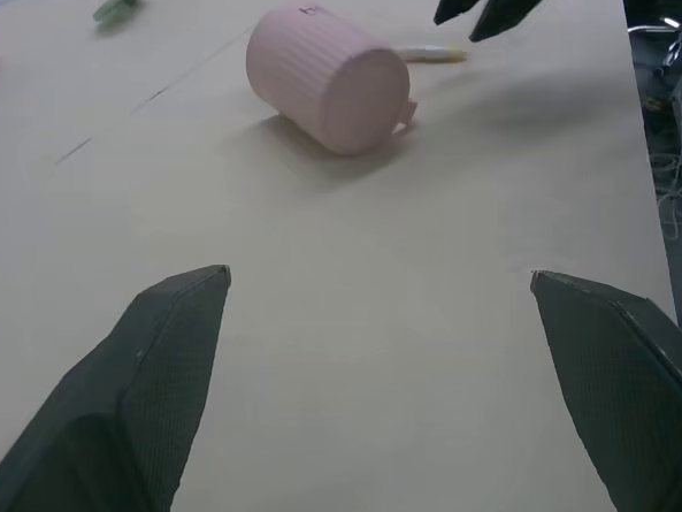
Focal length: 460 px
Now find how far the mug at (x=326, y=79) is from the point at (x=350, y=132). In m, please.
0.037 m

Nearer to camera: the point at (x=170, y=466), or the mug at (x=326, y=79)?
the point at (x=170, y=466)

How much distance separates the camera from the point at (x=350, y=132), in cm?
27.4 cm

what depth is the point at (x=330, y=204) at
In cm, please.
26.7 cm

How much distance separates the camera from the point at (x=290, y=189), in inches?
10.9 in

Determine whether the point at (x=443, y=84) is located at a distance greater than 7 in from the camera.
yes

